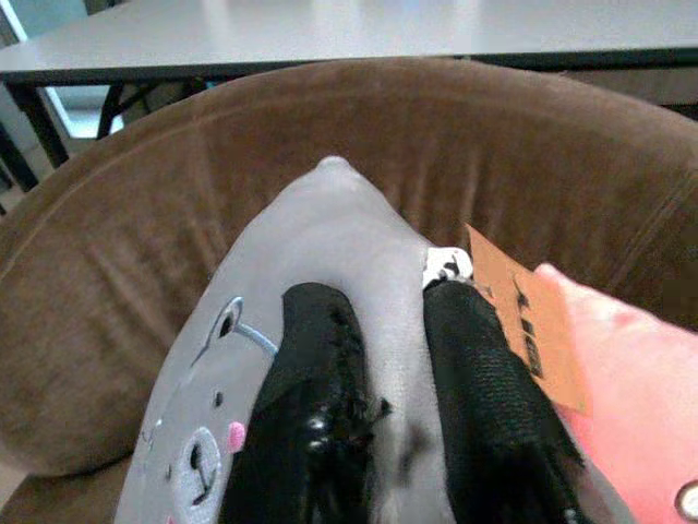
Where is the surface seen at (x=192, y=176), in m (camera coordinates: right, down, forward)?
(-0.172, -0.088, 0.487)

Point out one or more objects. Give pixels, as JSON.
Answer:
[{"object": "brown paper tag", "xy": [524, 317]}]

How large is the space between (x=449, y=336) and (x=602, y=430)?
10.12 inches

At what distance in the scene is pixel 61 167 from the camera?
19.46 inches

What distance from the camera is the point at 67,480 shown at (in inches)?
20.20

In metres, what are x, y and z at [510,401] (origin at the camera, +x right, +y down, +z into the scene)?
(0.023, 0.020, 0.062)

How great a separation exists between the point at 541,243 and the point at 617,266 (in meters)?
0.065

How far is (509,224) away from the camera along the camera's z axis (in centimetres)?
42.7

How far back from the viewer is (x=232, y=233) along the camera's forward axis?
500 mm

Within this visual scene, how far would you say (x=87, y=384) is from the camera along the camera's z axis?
467 millimetres

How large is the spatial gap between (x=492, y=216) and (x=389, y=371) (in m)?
0.387

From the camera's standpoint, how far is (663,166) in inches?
14.74

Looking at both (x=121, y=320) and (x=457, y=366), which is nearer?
(x=457, y=366)

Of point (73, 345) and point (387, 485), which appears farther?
point (73, 345)

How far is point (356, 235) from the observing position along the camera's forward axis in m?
0.107

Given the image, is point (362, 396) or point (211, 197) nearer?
point (362, 396)

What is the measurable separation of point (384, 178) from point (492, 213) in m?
0.115

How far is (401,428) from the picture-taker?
0.234ft
